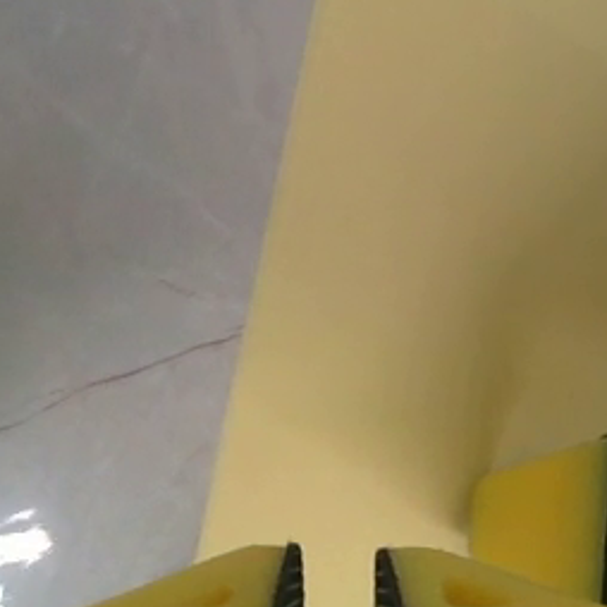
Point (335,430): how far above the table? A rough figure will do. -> It's 0.00 m up.
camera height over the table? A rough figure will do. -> It's 0.10 m up.
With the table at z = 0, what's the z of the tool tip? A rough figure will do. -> I'd estimate 0.04 m.
